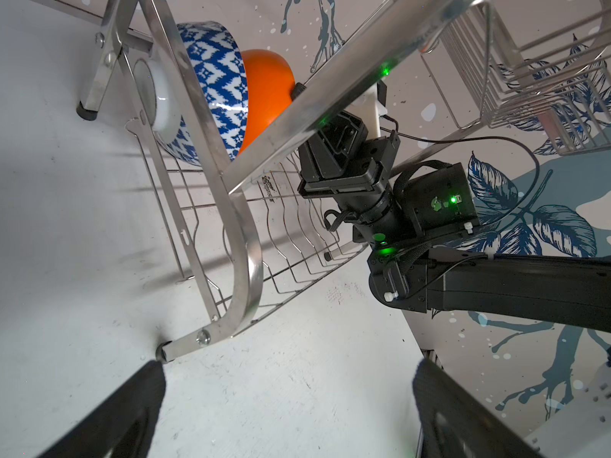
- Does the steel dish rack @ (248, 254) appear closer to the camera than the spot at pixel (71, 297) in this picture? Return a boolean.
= true
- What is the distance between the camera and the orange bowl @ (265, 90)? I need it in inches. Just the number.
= 8.2
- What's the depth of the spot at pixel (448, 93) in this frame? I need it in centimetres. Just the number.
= 56.6
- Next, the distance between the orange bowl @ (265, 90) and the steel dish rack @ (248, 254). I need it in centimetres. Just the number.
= 14.1
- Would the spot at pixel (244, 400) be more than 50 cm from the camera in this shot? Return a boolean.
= false
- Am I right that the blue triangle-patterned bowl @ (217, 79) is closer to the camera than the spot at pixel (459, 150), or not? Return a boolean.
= true
